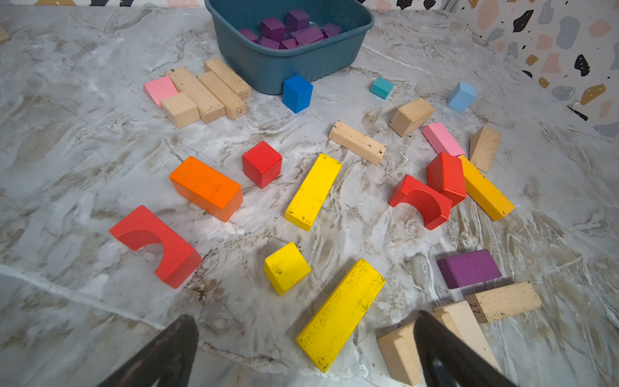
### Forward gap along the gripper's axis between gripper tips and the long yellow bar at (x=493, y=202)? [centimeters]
18 centimeters

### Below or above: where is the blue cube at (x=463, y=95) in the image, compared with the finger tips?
above

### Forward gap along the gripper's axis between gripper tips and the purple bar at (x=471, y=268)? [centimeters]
11 centimeters

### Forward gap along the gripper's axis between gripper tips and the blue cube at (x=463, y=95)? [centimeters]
34 centimeters

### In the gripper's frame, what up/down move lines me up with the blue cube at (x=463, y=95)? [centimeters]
up: 7 centimeters

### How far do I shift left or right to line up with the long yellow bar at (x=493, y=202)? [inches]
right: 9 inches

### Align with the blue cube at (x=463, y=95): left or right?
right

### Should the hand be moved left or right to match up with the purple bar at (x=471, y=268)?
right

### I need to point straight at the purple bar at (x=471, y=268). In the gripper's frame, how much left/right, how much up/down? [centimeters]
right: 17 centimeters, down: 7 centimeters

